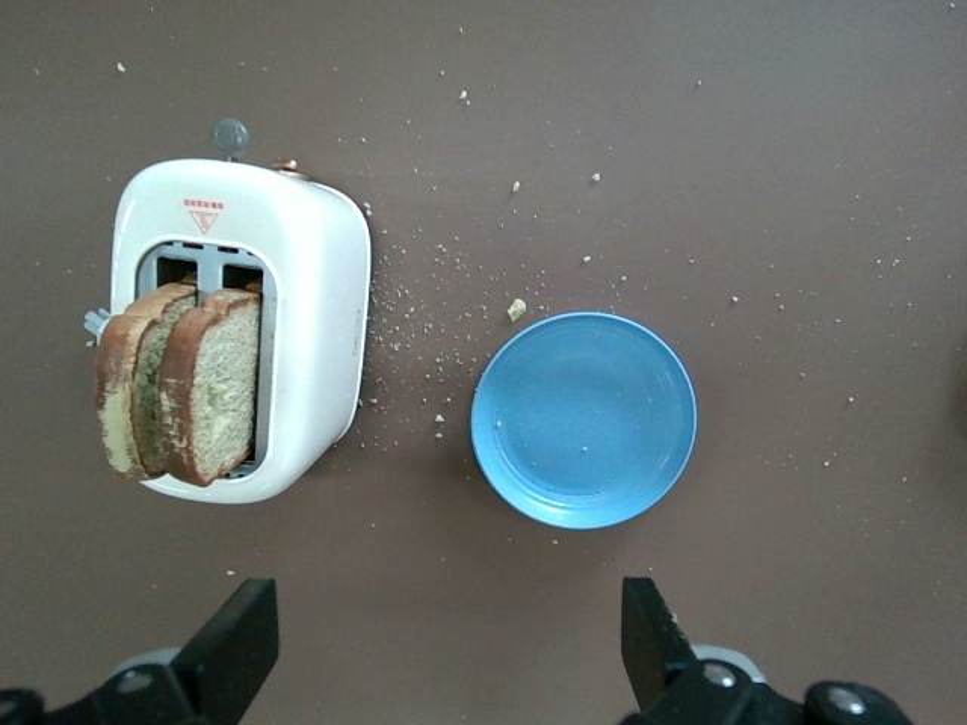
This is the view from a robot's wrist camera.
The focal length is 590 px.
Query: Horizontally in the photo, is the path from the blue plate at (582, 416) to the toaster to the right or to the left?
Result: Left
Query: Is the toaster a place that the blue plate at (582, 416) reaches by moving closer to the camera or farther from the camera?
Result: Closer
